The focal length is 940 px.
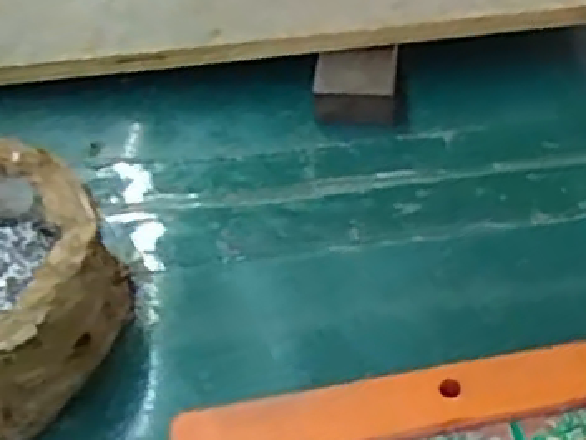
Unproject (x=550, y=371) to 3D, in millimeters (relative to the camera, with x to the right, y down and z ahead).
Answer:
(71, 42, 257)

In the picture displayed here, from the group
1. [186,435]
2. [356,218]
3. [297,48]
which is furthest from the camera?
[297,48]

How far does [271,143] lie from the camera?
1.140 ft

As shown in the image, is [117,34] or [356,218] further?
[117,34]

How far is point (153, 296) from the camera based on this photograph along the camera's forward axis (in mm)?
305

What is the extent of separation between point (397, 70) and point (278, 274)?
0.097m

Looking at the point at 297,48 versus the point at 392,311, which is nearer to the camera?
the point at 392,311

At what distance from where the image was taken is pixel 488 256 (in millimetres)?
303

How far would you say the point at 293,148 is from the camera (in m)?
0.346

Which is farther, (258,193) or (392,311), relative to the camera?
(258,193)

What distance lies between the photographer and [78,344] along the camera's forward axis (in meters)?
0.275

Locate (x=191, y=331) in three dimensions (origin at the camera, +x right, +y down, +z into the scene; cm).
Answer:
(-3.0, 3.4, 29.6)

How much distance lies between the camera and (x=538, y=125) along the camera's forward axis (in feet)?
1.123

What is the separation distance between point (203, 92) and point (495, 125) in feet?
0.371

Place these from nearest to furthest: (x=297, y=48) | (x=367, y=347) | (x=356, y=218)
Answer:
(x=367, y=347)
(x=356, y=218)
(x=297, y=48)

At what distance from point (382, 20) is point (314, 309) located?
0.396 feet

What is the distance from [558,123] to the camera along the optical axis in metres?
0.342

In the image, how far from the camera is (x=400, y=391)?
25.8 cm

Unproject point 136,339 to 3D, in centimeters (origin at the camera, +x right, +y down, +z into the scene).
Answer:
(-4.6, 3.6, 29.6)

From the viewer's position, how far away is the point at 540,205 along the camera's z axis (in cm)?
31.5

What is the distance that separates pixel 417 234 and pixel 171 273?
0.263 ft

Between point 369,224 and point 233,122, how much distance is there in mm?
70

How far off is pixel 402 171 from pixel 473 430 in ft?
0.364
